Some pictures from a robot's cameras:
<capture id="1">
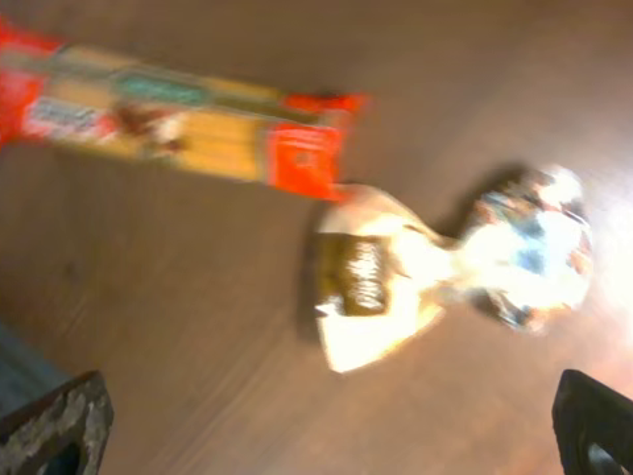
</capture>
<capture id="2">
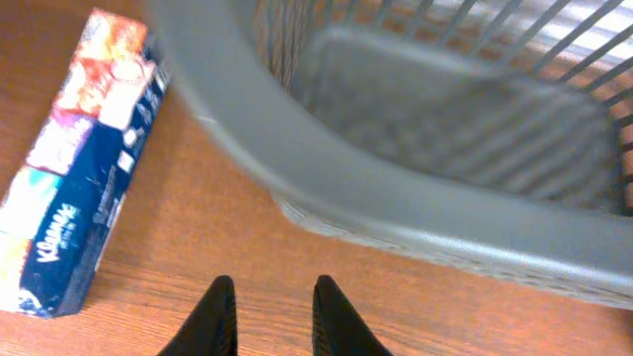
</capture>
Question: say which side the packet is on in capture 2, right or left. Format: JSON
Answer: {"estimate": "left"}

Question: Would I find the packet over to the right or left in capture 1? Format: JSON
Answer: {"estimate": "left"}

